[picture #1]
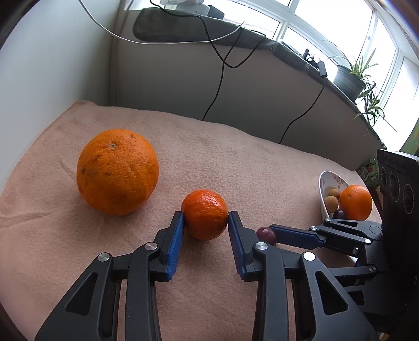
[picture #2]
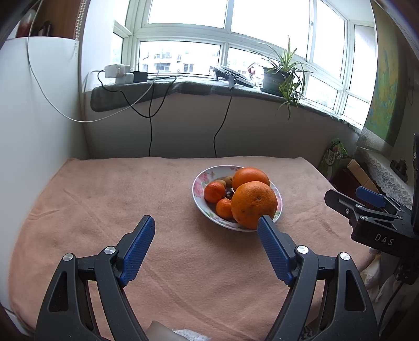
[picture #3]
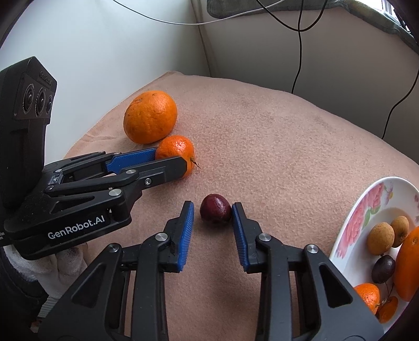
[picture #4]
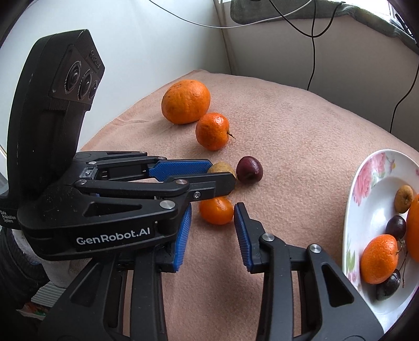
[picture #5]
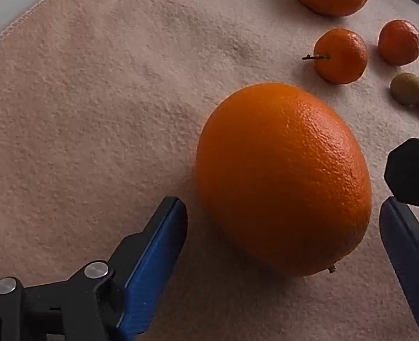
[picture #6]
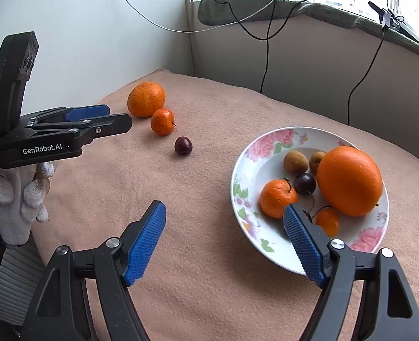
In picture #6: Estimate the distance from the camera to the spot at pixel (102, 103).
Roughly 381mm from the viewpoint.

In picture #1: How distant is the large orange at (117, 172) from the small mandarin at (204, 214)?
They're about 66mm apart.

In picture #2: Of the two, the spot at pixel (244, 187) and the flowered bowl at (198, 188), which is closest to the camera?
Pretty sure it's the spot at pixel (244, 187).

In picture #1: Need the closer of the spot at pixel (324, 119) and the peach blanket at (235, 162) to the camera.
Going with the peach blanket at (235, 162).

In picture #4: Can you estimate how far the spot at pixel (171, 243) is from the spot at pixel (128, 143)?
Just about 209mm.

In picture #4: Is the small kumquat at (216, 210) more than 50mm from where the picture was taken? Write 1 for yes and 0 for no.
1

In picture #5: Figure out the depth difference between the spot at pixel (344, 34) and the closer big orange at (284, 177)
My estimate is 93mm.

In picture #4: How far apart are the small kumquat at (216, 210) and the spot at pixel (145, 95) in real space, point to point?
approx 315mm

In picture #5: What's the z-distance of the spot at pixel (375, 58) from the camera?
The camera is 246mm from the spot at pixel (375, 58).

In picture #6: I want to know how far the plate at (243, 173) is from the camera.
Close to 192mm.

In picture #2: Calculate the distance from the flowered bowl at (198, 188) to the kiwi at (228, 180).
Around 72mm.

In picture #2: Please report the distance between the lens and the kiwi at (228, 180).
Its depth is about 336mm.

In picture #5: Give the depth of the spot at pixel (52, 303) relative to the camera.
Looks like 79mm.

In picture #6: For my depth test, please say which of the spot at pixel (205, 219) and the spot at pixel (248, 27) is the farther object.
That would be the spot at pixel (248, 27).

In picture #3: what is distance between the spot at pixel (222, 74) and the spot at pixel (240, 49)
It's about 110mm.

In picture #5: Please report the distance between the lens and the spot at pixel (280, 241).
103mm, roughly.

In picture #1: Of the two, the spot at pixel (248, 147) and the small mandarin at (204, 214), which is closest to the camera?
Closer: the small mandarin at (204, 214)

